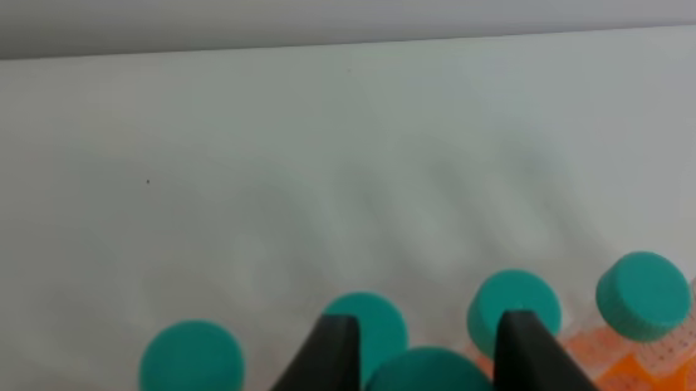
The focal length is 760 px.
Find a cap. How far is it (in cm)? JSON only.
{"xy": [191, 366], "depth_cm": 15.0}
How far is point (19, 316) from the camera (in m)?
0.254
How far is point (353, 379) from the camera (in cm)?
10.6
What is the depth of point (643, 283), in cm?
18.4
